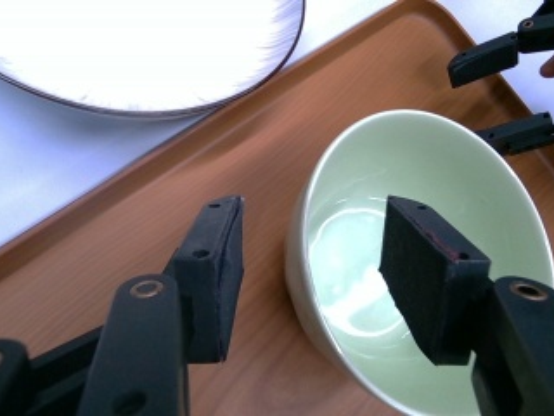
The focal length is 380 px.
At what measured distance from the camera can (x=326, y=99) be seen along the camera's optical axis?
282mm

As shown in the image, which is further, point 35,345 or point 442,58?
point 442,58

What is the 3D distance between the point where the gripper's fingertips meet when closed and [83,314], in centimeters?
12.5

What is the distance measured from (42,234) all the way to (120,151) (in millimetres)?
63

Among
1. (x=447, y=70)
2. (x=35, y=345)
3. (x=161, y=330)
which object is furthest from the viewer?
(x=447, y=70)

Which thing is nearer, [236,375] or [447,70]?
[236,375]

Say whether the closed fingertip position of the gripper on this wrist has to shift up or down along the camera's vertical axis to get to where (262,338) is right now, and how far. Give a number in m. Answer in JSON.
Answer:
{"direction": "down", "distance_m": 0.067}

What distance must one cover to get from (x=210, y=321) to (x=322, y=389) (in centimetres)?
17.0

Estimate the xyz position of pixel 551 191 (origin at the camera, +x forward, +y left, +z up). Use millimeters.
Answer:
(336, -247, 15)

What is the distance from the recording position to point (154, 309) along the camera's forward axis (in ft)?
0.214

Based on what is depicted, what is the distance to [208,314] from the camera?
0.078m

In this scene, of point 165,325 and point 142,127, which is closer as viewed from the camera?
point 165,325

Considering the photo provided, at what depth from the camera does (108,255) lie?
0.189 m

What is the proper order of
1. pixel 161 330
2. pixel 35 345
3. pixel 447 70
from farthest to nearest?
pixel 447 70
pixel 35 345
pixel 161 330

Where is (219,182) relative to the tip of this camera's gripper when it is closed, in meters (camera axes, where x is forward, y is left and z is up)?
(0.120, 0.046, 0.023)

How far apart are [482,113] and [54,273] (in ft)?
1.138

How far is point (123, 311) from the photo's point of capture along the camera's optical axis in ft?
0.211

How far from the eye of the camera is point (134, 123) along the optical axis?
0.221 metres

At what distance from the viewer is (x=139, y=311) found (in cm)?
6.4

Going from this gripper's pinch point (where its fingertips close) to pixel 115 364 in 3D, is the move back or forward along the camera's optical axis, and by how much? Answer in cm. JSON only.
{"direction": "back", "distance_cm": 6.0}

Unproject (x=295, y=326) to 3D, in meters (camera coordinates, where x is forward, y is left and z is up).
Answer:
(0.227, -0.011, -0.072)

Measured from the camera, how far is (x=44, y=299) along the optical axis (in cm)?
16.9

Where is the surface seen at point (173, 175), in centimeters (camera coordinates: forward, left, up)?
(22.0, 6.0, 1.9)

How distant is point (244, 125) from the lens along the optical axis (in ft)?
0.826

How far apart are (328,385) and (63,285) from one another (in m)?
0.155

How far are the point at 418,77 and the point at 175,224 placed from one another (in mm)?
240

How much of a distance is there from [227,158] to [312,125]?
7.0 centimetres
